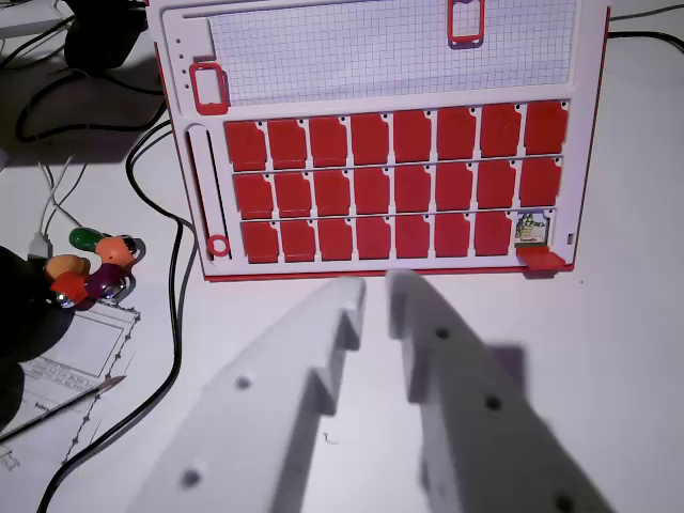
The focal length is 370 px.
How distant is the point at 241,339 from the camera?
0.302 meters

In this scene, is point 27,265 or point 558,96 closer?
point 558,96

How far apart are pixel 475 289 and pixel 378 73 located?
0.600 ft

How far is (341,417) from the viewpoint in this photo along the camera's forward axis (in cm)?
27.0

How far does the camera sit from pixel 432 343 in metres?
0.074

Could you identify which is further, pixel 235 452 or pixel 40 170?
pixel 40 170

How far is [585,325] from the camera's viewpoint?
0.284 meters

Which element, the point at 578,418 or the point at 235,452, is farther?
the point at 578,418

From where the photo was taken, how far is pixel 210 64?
0.260m

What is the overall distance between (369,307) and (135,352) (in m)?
0.195

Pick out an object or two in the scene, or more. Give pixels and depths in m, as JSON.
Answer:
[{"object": "white board", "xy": [585, 160], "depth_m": 0.268}, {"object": "printed sheet", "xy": [75, 363], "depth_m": 0.303}]

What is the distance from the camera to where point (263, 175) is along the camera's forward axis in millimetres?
286

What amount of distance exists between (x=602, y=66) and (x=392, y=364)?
254mm

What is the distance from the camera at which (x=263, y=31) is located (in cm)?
25.2

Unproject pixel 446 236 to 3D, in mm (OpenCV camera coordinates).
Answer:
(82, -5, 295)

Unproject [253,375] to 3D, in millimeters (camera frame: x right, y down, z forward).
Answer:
(-16, 24, 67)

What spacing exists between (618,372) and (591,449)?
0.193 feet

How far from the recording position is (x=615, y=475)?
0.240 metres
